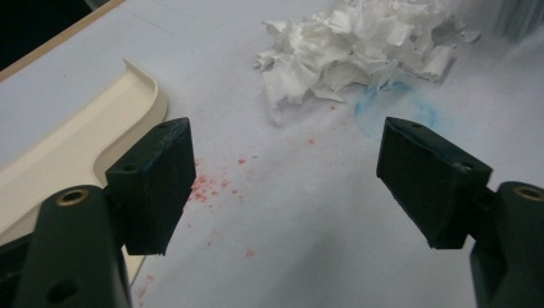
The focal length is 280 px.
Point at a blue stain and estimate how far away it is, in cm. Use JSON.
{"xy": [399, 102], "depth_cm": 17.2}
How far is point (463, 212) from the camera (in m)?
0.075
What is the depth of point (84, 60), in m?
0.309
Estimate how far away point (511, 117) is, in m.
0.149
